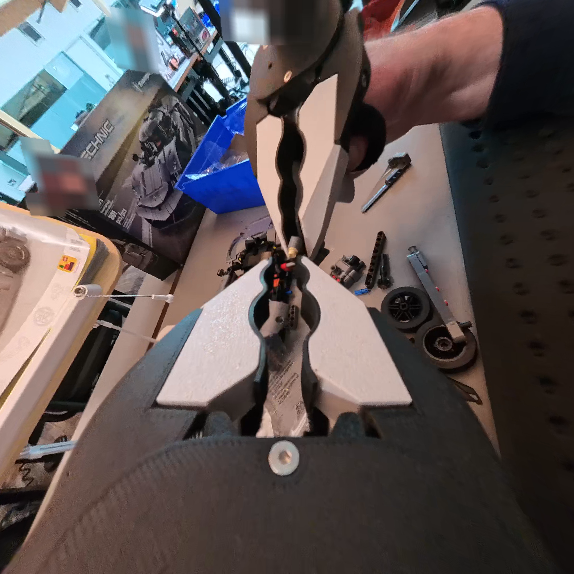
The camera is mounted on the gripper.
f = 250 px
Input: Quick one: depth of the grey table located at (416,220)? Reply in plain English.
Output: Its depth is about 27.7 centimetres.
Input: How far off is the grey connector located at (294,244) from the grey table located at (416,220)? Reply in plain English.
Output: 19.7 centimetres
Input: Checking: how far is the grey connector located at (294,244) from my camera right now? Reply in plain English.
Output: Looks like 14.8 centimetres.
